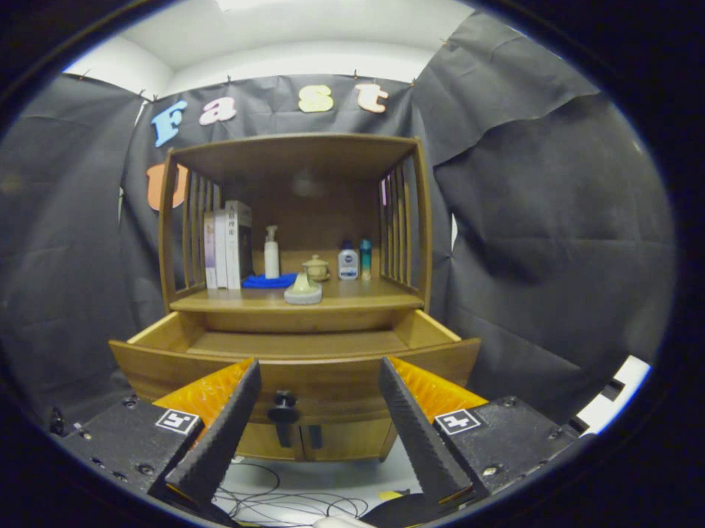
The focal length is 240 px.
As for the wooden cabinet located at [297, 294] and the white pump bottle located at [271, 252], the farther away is the white pump bottle.
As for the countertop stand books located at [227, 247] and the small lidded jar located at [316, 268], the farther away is the small lidded jar.
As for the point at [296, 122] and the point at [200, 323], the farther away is the point at [296, 122].
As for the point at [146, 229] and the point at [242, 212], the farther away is the point at [146, 229].
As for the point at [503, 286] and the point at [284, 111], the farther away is the point at [284, 111].
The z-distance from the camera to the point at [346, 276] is 745 mm.
